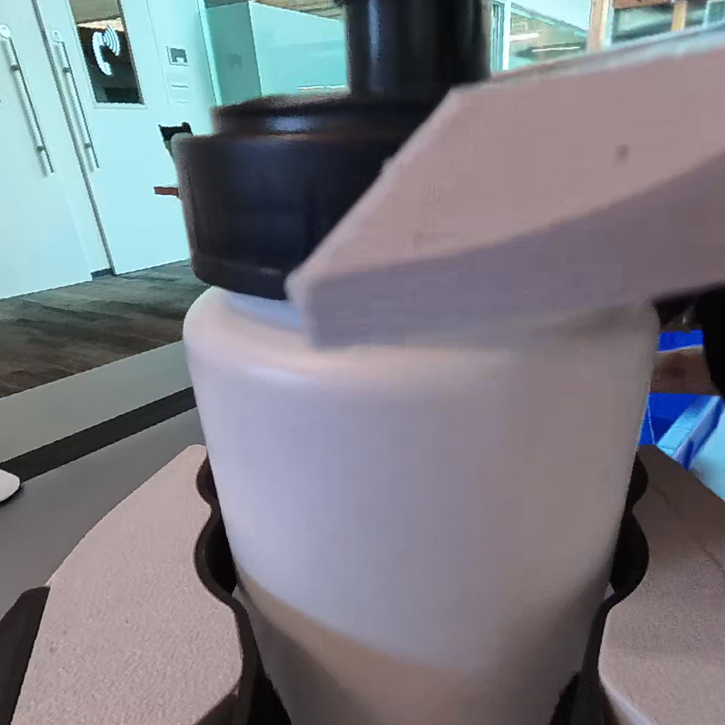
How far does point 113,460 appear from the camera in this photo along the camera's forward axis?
469 millimetres

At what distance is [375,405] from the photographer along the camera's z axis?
6.4 cm

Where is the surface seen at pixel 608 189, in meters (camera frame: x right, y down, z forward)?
(0.018, -0.012, 0.044)

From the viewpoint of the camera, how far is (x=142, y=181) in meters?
5.41

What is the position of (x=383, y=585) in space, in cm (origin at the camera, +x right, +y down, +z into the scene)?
(0.3, 3.0, 7.3)

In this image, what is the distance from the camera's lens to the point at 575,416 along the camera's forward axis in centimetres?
6.7

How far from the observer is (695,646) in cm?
6.5

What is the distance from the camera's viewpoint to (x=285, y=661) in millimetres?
88

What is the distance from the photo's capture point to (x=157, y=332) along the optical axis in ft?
11.58

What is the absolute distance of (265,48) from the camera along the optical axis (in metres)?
5.68

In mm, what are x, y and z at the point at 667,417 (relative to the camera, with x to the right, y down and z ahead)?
(242, 45, 437)

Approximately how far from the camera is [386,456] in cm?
6.6
